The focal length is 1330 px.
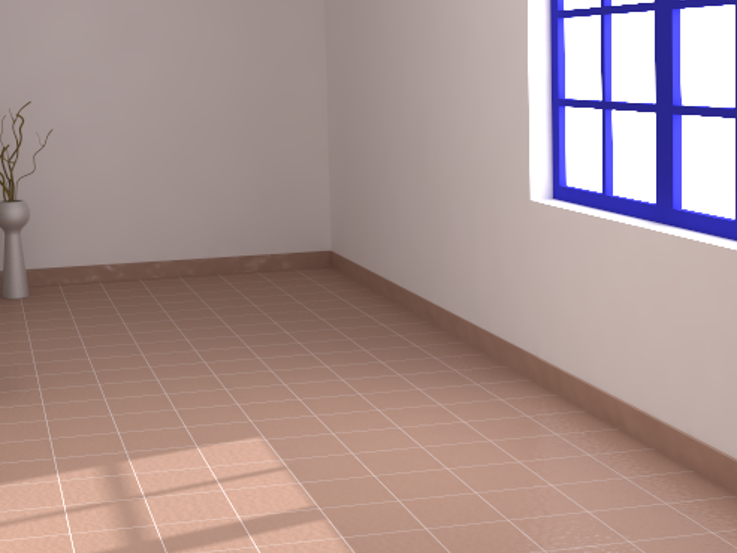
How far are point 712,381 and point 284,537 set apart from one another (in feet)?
4.51

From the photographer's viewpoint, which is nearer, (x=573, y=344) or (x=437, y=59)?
(x=573, y=344)

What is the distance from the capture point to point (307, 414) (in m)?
4.87

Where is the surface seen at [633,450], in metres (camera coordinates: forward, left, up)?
(4.43, -0.84, -0.55)

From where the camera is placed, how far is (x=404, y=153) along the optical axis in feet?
21.9

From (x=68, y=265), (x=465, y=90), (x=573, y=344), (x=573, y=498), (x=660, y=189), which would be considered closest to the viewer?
(x=573, y=498)

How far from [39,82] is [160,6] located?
2.76 ft

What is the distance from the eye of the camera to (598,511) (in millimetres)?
3860

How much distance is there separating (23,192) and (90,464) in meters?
3.63

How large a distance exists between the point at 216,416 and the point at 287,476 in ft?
2.48

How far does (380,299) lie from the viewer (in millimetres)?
7081

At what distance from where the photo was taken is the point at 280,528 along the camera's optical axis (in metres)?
3.73

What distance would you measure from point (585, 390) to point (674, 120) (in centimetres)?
108

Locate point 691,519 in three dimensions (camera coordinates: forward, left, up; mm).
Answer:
(3802, -876, -659)

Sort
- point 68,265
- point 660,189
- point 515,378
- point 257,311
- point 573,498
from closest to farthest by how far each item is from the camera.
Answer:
point 573,498 → point 660,189 → point 515,378 → point 257,311 → point 68,265

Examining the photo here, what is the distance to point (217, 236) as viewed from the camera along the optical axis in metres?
7.96

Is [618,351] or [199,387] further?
[199,387]

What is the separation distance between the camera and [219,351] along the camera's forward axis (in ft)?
19.3

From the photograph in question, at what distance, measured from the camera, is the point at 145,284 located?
7649mm

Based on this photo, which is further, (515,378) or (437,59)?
(437,59)

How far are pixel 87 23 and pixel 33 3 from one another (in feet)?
1.08

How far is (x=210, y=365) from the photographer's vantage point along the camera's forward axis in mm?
5646

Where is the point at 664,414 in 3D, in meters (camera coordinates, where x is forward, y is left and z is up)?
(4.39, -0.94, -0.43)
